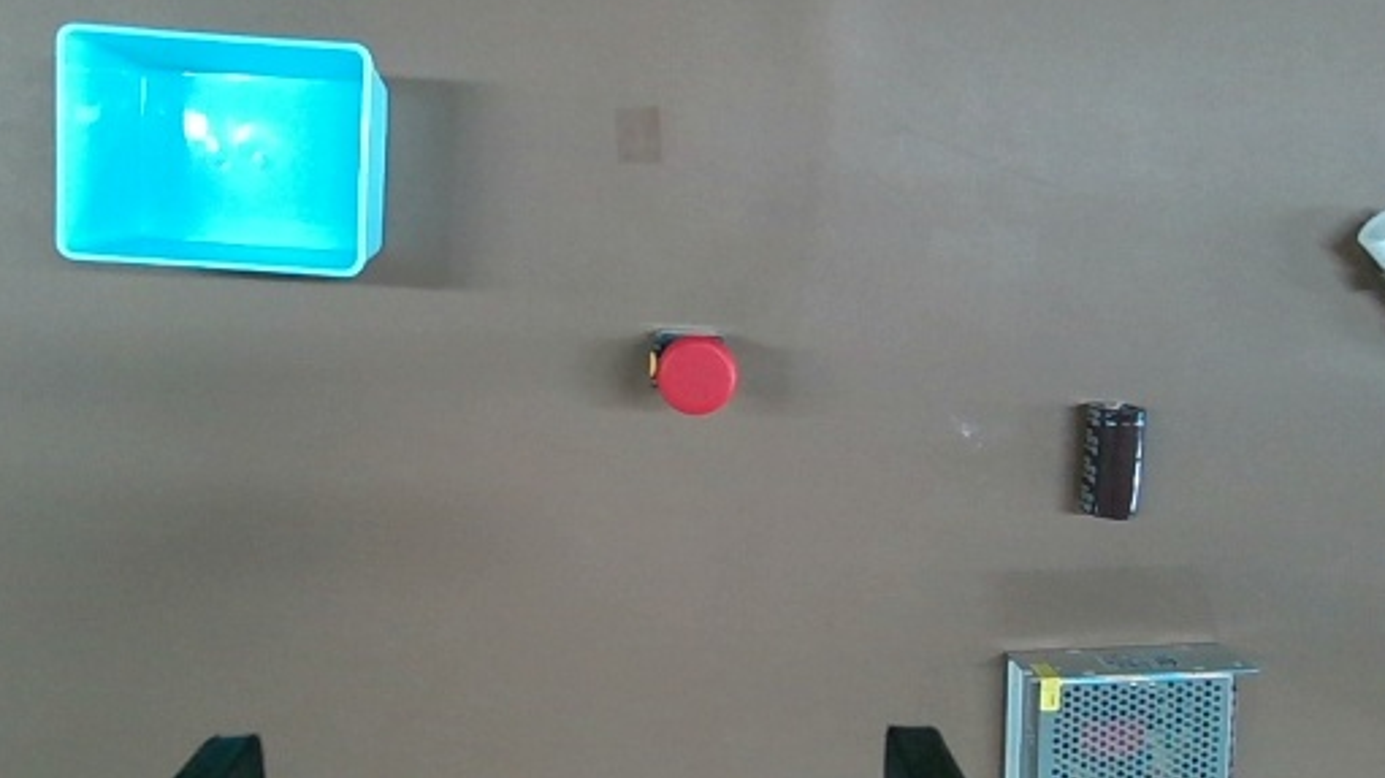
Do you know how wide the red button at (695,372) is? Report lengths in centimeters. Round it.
approx. 4 centimeters
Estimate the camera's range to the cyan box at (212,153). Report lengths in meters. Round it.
approx. 0.56 meters
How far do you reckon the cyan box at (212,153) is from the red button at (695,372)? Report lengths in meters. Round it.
approx. 0.29 meters
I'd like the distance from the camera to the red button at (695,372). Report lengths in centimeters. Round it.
approx. 51 centimeters
